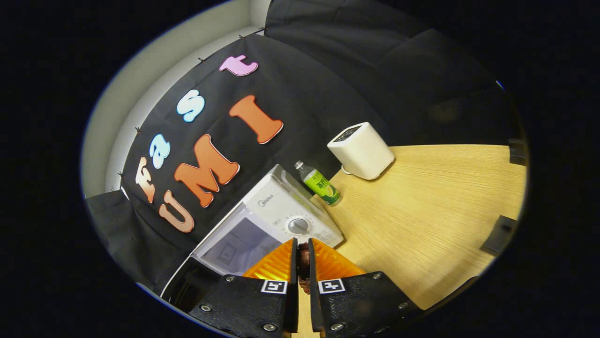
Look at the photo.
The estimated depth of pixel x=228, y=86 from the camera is 639 mm.
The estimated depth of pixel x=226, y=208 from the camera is 708 mm.
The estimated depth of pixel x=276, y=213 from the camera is 261 mm.
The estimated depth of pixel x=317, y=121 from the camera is 703 mm.
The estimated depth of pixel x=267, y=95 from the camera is 668 mm.
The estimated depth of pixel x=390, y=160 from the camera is 375 mm.
